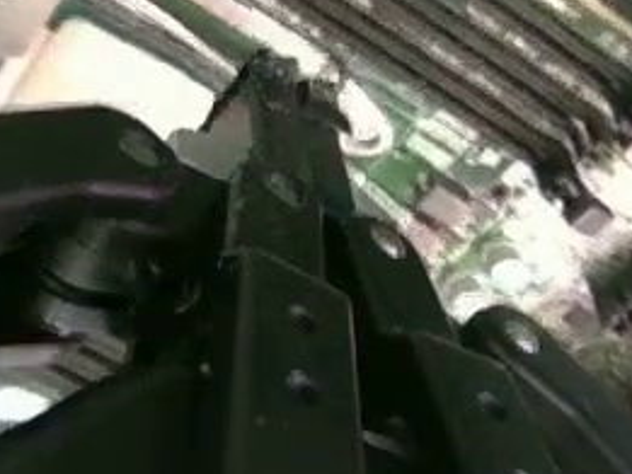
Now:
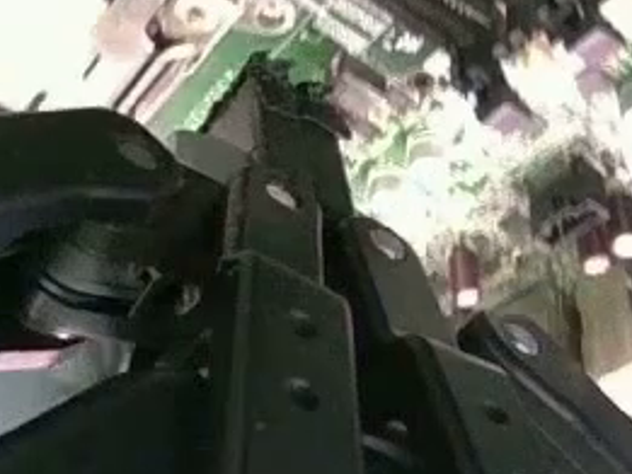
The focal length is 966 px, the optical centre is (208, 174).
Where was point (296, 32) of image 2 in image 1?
[390, 152]
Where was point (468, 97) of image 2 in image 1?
[554, 203]
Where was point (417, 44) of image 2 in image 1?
[497, 158]
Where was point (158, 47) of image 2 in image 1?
hidden
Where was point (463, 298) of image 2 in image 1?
hidden
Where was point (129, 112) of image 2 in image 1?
hidden
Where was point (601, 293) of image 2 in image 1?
out of view
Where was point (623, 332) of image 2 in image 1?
out of view
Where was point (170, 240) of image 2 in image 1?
on the gripper
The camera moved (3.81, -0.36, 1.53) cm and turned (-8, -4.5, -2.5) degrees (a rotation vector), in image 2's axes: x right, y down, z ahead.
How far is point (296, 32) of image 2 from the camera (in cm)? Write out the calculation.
Match in image 1: (390, 152)
Lens distortion: small
Without the rotation = (390, 152) rotated by (8, 4.5, 2.5) degrees = (477, 24)
Shift in x = 477 - 296 = 181 px
Pixels from centre = 477 - 208 = 269 px
Depth = (focal length * move right - pixels from centre * move ahead) / shift = (966 * 3.81 - 269 * 1.53) / 181 = (3680.46 - 411.57) / 181 = 3268.89 / 181 = 18.1 cm
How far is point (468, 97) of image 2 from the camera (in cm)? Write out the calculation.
Match in image 1: (554, 203)
Lens distortion: small
Without the rotation = (554, 203) rotated by (8, 4.5, 2.5) degrees = (645, 84)
Shift in x = 645 - 468 = 177 px
Pixels from centre = 645 - 208 = 437 px
Depth = (focal length * move right - pixels from centre * move ahead) / shift = (966 * 3.81 - 437 * 1.53) / 177 = (3680.46 - 668.61) / 177 = 3011.85 / 177 = 17.0 cm
